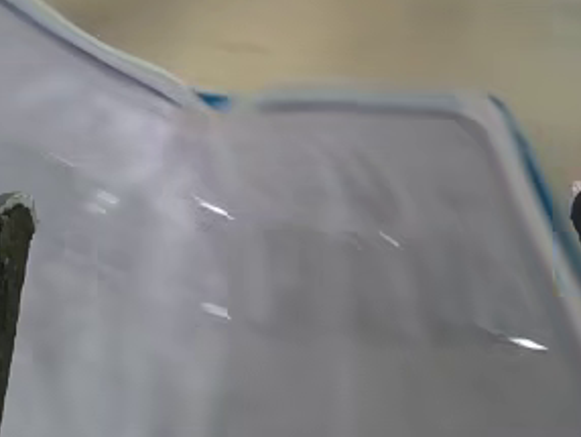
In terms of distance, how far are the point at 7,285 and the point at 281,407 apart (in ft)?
0.247

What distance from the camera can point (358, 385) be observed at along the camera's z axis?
0.158m

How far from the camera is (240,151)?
0.211 metres

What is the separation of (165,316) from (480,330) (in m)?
0.066

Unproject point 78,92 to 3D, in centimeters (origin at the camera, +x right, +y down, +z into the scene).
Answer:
(-5.7, -3.4, 21.0)

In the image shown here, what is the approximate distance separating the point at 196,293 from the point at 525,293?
7.2cm

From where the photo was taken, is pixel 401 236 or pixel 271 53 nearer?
pixel 401 236

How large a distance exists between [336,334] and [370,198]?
0.152ft

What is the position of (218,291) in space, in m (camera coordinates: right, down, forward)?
(-0.016, 0.016, 0.176)

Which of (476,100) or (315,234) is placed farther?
(476,100)

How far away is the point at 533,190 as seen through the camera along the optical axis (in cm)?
21.4

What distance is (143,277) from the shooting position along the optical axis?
0.578 ft

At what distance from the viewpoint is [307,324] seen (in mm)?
170

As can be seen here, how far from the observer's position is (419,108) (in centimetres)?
24.6

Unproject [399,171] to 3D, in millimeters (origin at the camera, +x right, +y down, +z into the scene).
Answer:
(28, -13, 213)

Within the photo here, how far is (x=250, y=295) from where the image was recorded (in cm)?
17.5

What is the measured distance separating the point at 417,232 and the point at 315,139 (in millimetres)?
43

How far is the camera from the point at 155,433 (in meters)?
0.149

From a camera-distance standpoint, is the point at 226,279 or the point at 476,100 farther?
the point at 476,100

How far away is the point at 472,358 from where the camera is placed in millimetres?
166
